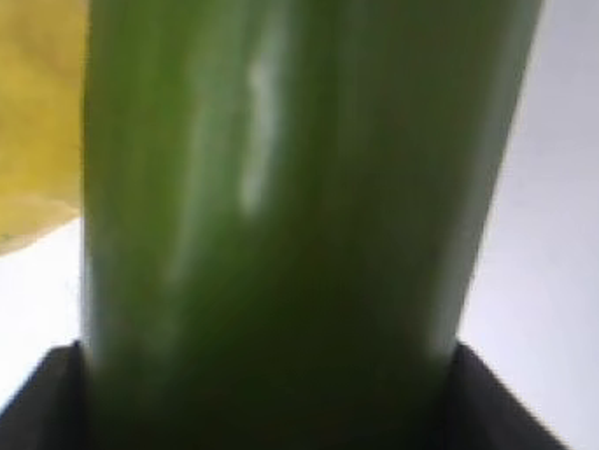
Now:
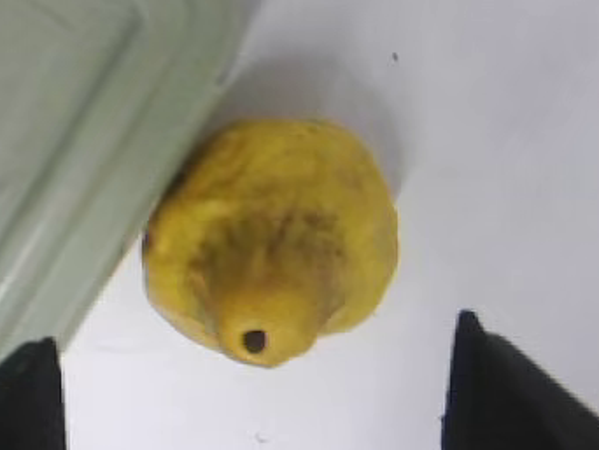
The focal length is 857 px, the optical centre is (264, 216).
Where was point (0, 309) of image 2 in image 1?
out of view
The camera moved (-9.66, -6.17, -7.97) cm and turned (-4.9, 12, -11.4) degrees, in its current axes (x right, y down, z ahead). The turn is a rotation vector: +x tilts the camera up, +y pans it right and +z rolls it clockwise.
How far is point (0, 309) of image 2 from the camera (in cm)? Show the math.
Same point in image 1: out of view, so can't triangulate
Depth by eye: about 21.9 cm
